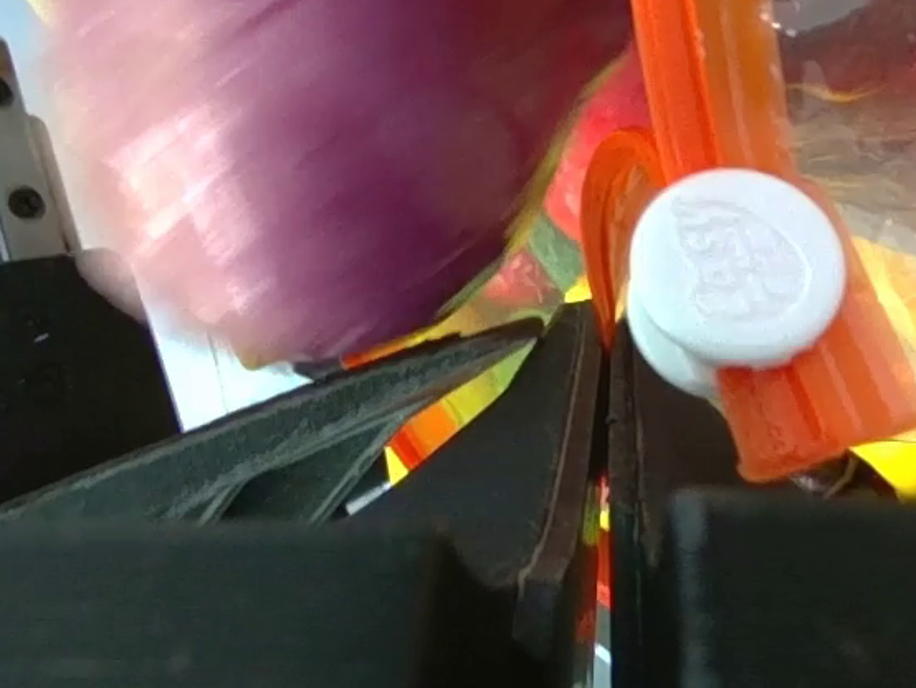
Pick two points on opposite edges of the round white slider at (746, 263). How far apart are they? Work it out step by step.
Physical size ≈ 2.3 cm
Edges: (630, 322), (831, 221)
Size in the image = √((831 - 630)² + (322 - 221)²) = 225 px
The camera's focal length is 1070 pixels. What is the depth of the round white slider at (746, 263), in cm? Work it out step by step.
Depth = focal length · physical size / size in the image = 1070 · 2.3 / 225 = 10.9 cm
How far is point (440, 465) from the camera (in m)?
0.088
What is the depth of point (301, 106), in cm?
11.4
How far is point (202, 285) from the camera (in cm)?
11.7
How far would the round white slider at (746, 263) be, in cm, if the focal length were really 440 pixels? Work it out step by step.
Depth = focal length · physical size / size in the image = 440 · 2.3 / 225 = 4.5 cm
